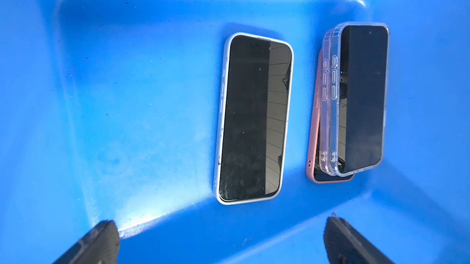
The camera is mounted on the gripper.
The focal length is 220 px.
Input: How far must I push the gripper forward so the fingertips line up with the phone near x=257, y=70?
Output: Approximately 5.6 in.
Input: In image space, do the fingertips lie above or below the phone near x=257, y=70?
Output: Below.
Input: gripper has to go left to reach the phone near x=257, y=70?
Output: No.
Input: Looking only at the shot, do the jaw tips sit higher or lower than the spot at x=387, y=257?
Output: Higher.
